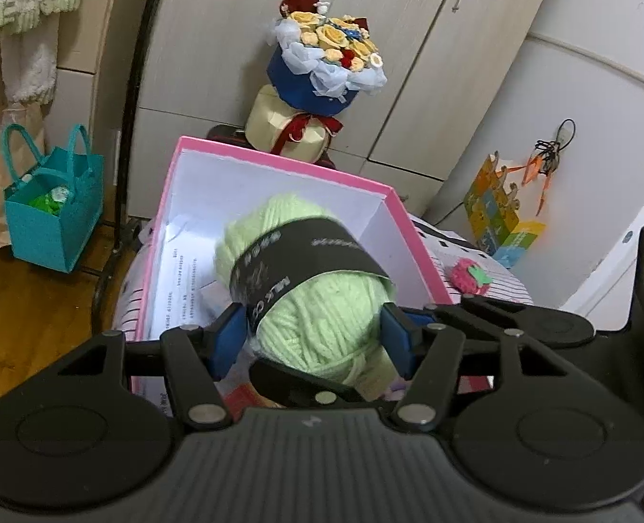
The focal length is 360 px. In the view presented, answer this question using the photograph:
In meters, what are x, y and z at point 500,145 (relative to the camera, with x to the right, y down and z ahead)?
(0.597, -0.371, 1.034)

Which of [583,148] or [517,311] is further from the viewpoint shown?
[583,148]

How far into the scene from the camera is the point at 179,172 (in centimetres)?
28.4

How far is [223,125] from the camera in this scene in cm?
87.0

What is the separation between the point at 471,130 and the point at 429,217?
392mm

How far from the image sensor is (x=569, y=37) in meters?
0.739

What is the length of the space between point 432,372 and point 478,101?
3.946 feet

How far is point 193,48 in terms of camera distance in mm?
732

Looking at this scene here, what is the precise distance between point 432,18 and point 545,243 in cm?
69.6

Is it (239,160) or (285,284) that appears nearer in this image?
(285,284)

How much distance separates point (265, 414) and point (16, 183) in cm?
97.1

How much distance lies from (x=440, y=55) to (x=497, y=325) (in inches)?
39.06

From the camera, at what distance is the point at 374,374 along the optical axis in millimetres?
150

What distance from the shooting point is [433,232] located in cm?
61.4

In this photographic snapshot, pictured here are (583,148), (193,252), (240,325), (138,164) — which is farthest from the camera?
(138,164)

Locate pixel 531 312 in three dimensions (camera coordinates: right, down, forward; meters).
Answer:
(0.112, 0.030, 0.167)

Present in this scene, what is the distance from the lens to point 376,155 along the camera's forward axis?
1105 mm

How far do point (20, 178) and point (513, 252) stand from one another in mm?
1331

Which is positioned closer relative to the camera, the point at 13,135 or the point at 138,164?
the point at 13,135

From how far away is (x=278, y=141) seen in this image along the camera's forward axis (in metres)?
0.750

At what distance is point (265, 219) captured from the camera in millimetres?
176

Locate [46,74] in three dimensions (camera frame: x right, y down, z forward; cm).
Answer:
(-78.5, -51.0, 67.9)

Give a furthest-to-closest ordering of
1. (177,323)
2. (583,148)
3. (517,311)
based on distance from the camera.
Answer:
(583,148), (177,323), (517,311)
